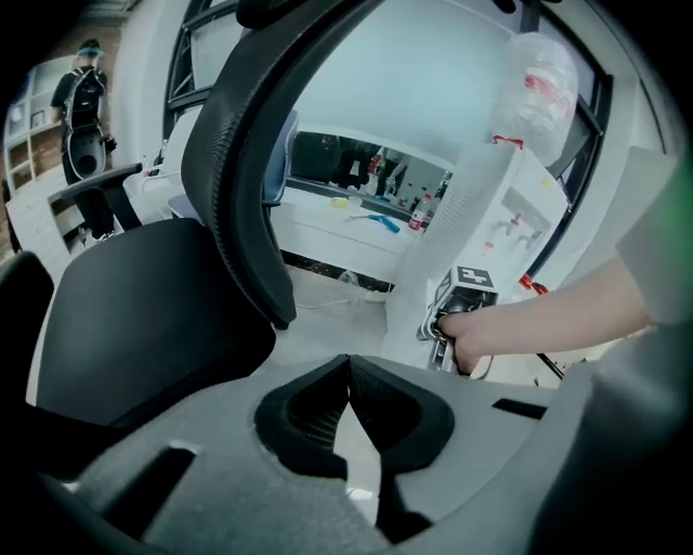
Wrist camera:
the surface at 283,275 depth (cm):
18.6
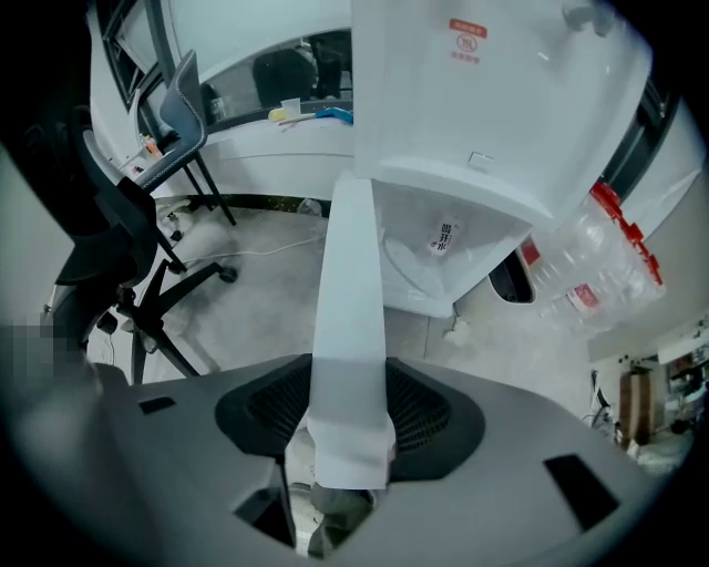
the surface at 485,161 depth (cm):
13.6
